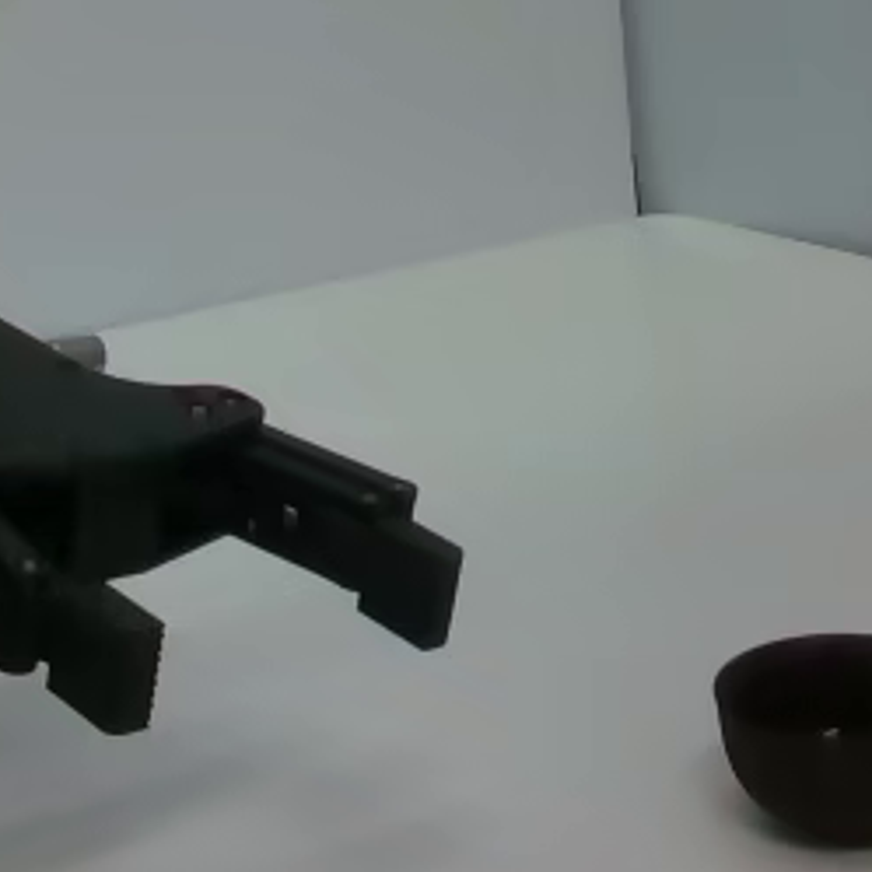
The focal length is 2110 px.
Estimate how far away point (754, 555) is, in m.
0.603
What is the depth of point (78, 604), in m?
0.374
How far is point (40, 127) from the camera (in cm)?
92.9
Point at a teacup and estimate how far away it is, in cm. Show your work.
Pixel: (845, 733)
Edges: (842, 635), (842, 849)
Span in the image = 849 − 635 = 214 px
Actual span ≈ 4.5 cm
Depth = focal length × actual span / span in the image = 2110 × 4.5 / 214 = 44.4 cm
